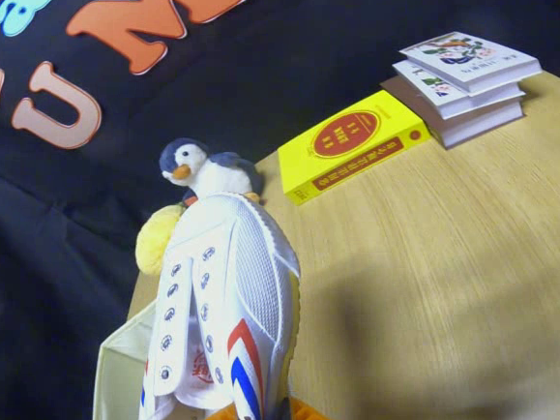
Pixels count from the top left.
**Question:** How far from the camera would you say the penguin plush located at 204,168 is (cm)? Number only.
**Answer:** 60.1

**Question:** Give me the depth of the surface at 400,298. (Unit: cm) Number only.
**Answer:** 31.0

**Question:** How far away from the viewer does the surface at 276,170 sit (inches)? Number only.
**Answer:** 26.4

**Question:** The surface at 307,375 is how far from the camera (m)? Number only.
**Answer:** 0.309

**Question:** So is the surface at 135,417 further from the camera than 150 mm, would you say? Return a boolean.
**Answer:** True

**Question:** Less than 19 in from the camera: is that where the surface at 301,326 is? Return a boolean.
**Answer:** True

